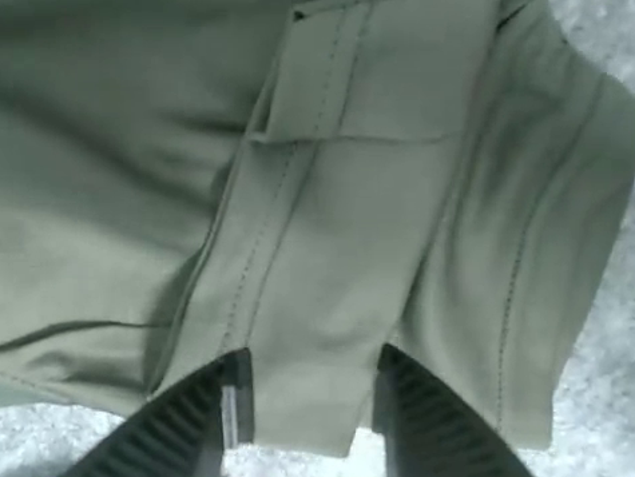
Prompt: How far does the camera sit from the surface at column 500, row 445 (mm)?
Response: 96 mm

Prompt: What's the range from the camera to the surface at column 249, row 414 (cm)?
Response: 12.2 cm

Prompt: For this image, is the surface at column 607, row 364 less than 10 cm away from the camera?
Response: no

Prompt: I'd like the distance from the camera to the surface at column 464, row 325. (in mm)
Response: 186 mm

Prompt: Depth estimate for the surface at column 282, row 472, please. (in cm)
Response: 19.9 cm

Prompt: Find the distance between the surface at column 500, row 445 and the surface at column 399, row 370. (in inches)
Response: 1.1 in

